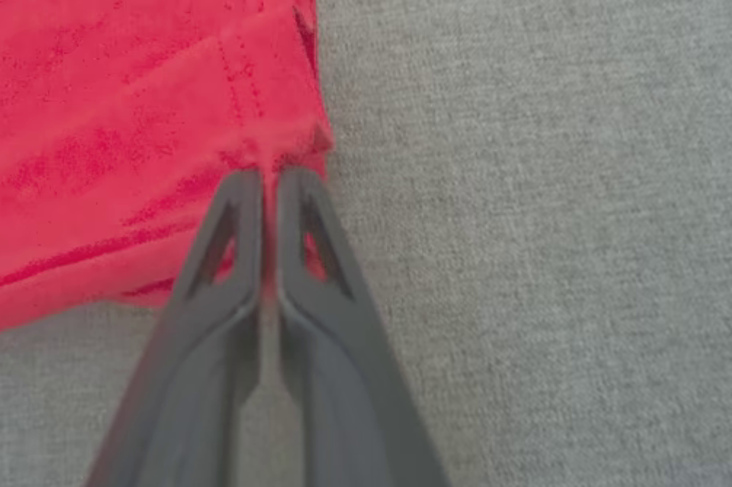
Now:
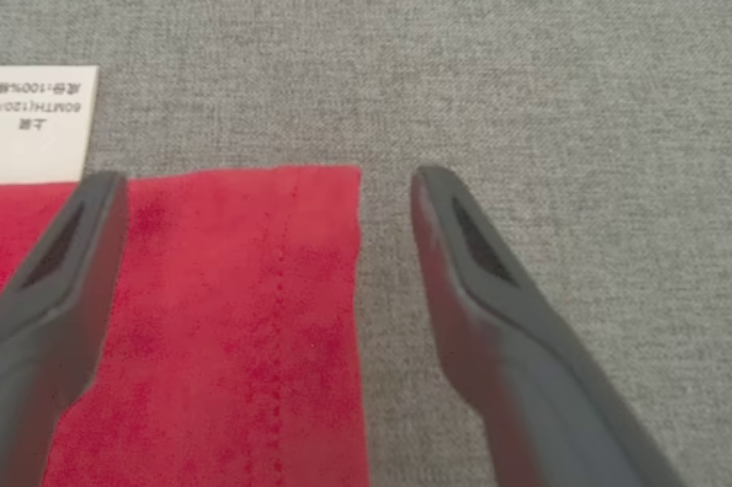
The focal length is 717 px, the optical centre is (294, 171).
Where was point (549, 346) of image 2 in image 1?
on the gripper
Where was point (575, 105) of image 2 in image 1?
out of view
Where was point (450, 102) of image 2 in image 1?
out of view
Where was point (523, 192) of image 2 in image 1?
out of view
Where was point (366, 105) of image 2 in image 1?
out of view
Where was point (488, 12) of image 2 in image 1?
out of view
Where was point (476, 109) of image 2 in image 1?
out of view
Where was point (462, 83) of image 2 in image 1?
out of view
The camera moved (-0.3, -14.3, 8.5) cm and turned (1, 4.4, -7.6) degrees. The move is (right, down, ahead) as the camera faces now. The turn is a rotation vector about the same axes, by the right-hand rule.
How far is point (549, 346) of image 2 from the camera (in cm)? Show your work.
Same point in image 1: it moves with the camera, so can't triangulate
Depth ≈ 7.5 cm
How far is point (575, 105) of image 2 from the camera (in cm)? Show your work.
Same point in image 1: out of view, so can't triangulate
Depth ≈ 15.9 cm
